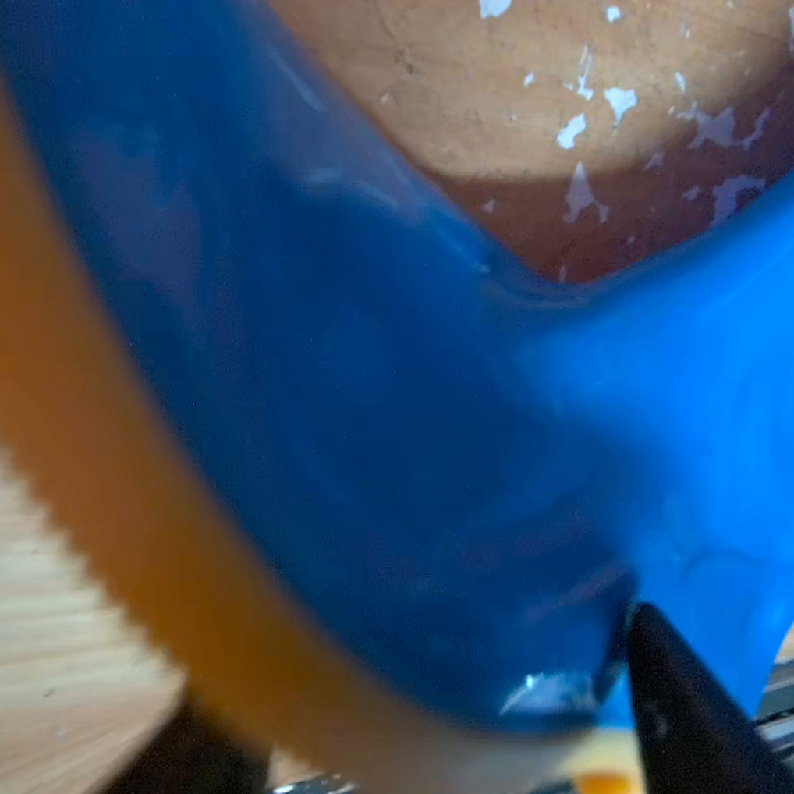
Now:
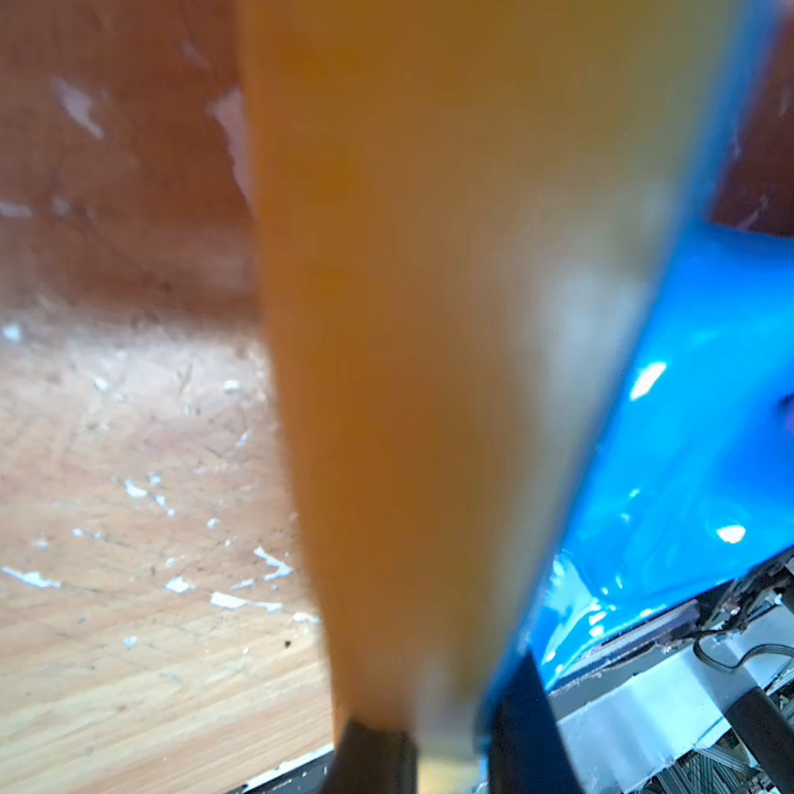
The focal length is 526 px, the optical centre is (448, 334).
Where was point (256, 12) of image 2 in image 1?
out of view
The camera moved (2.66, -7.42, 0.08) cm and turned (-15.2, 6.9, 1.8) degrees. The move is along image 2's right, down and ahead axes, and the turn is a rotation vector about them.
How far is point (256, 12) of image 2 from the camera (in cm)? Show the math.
In image 1: out of view, so can't triangulate
Estimated depth ≈ 8.0 cm
